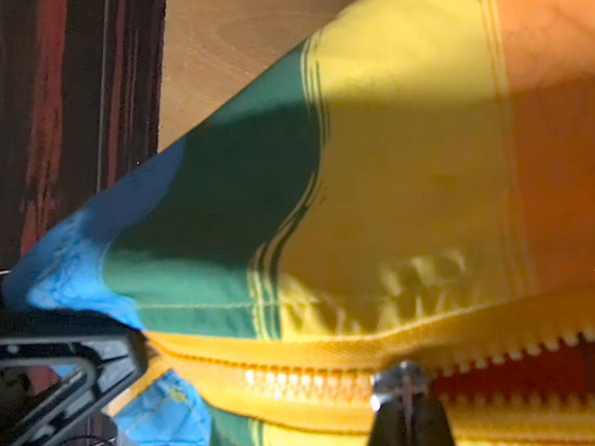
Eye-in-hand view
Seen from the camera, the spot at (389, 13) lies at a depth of 158mm.
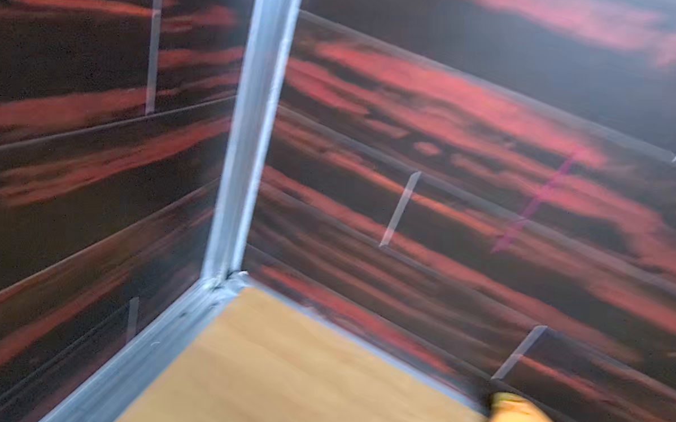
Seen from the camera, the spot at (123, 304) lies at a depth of 440mm.
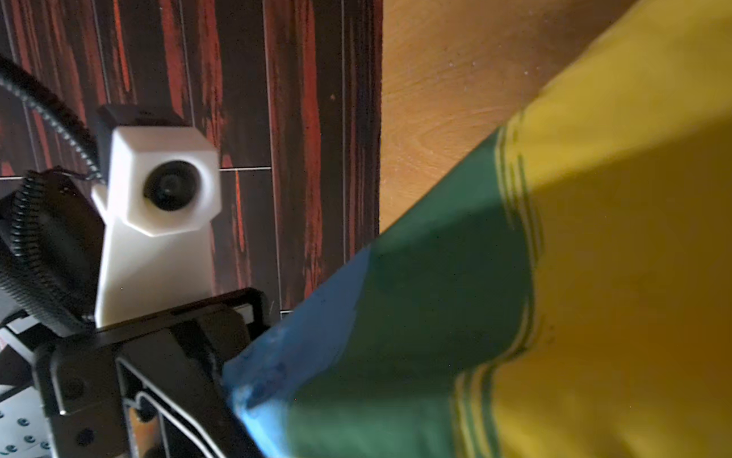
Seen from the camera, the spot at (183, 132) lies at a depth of 131mm.
